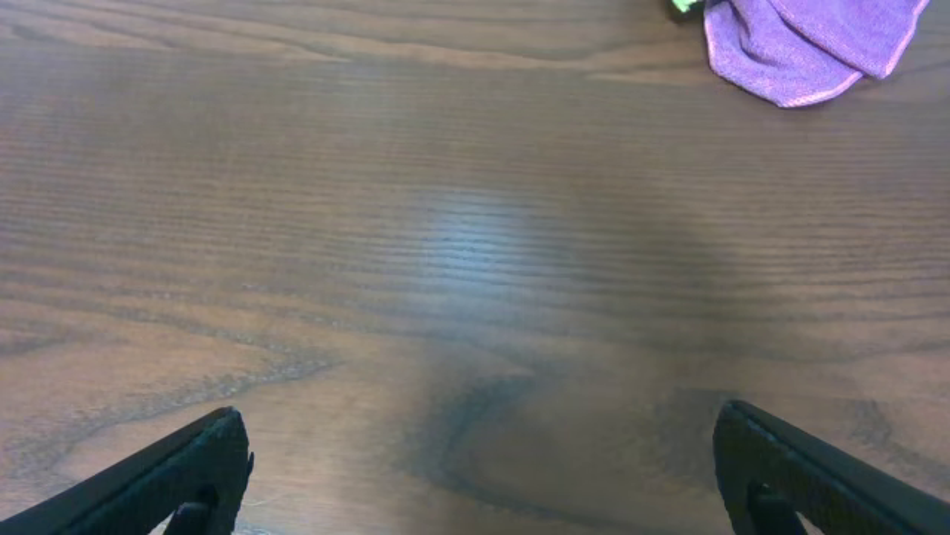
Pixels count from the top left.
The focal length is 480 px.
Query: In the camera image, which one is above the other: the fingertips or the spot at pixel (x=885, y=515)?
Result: the fingertips
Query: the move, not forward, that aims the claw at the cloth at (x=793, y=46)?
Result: right by 17.7 centimeters / up by 7.2 centimeters
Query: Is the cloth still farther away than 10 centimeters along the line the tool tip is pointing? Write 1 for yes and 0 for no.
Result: 1
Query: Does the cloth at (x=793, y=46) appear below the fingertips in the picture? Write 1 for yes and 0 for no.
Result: 0
